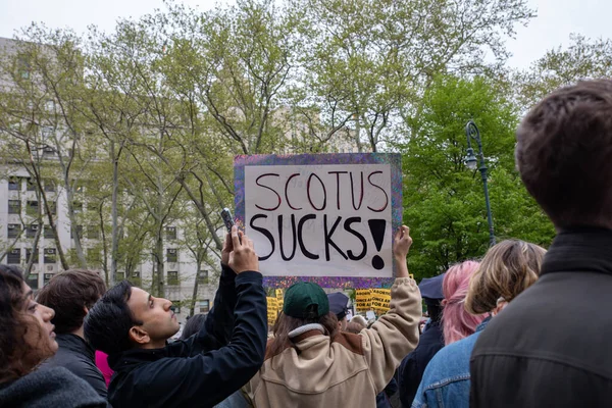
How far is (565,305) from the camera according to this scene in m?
1.21

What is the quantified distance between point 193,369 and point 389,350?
1.02 m

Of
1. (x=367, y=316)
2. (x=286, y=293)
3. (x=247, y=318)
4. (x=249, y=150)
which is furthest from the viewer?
(x=249, y=150)

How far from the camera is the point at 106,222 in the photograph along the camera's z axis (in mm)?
37094

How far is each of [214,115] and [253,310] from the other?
18.3 m

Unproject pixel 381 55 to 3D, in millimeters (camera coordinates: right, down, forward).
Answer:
(2835, -5537, 24016)

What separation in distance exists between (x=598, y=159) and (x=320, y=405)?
1.93 meters

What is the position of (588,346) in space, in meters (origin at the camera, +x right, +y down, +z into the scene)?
(0.50, 0.25, 1.15)

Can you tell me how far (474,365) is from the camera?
4.46 feet

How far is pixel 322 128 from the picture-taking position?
22.0m

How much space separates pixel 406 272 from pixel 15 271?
1.88 metres

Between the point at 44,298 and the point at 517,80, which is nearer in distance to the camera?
the point at 44,298

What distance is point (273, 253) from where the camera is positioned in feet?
11.4

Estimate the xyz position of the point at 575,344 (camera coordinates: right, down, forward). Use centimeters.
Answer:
(49, 25, 117)

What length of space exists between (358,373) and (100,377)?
1.33 metres

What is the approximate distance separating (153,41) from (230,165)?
5275 mm

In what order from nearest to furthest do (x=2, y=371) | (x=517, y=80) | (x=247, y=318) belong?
(x=2, y=371), (x=247, y=318), (x=517, y=80)

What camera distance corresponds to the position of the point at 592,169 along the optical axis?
1.27m

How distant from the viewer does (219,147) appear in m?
22.1

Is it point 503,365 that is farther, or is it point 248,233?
point 248,233

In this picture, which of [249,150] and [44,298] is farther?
[249,150]

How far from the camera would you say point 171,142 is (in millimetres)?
23375

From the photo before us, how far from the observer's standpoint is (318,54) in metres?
20.5
